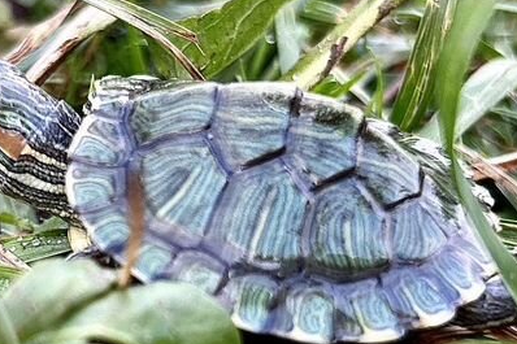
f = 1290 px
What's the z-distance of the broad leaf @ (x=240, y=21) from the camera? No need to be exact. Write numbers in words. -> Twenty-one centimetres
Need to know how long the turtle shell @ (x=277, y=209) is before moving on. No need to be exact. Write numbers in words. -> Six centimetres
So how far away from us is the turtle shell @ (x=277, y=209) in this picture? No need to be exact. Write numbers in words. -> Eighteen centimetres
